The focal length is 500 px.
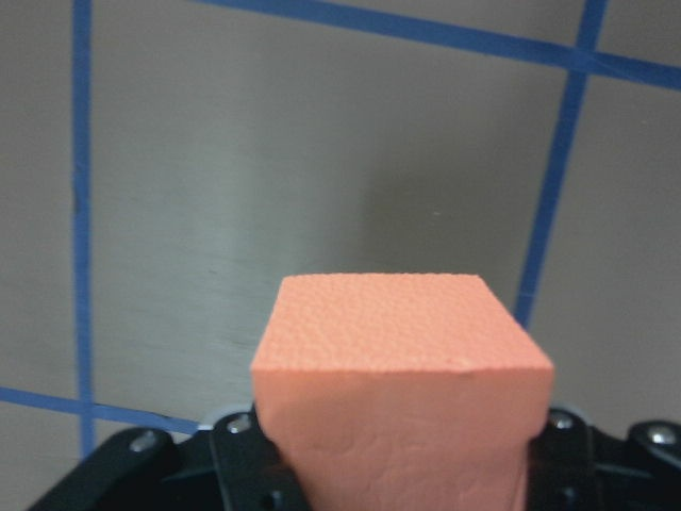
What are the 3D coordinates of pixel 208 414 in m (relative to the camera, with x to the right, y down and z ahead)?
(-0.084, 0.095, 0.295)

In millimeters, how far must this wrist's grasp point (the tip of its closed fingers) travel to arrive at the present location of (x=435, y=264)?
112

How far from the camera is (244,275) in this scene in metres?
0.270

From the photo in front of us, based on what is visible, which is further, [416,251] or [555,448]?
[416,251]

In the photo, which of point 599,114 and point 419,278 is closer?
point 419,278

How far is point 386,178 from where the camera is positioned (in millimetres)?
251

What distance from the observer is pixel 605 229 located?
250mm

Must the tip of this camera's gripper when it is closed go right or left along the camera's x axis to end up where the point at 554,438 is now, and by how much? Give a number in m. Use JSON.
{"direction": "right", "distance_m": 0.032}

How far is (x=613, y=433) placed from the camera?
280 millimetres

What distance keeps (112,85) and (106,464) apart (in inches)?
8.27

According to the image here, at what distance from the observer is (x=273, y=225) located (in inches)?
10.30

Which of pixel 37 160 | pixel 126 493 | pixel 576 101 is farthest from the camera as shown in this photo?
pixel 37 160

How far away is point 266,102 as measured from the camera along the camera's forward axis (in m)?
0.245

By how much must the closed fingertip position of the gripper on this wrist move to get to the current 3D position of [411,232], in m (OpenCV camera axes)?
(0.021, -0.050, 0.098)

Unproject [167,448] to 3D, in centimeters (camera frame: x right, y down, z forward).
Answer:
(-3.6, 3.9, 10.0)

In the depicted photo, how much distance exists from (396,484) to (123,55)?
23.5cm

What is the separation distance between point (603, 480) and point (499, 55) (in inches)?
7.64

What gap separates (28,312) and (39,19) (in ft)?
0.520

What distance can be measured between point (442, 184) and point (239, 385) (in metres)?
0.161

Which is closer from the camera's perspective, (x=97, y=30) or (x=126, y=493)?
(x=126, y=493)

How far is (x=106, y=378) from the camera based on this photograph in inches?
11.56

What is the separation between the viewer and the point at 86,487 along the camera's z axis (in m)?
0.089

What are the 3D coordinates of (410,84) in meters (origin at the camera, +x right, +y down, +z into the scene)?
(0.029, -0.081, 0.238)

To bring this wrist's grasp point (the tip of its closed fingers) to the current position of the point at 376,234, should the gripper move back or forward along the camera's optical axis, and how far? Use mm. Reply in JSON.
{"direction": "forward", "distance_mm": 100}

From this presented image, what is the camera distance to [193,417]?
11.68 inches

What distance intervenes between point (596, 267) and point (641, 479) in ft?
0.604

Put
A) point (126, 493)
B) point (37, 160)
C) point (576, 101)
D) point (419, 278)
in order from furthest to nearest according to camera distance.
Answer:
point (37, 160), point (576, 101), point (419, 278), point (126, 493)
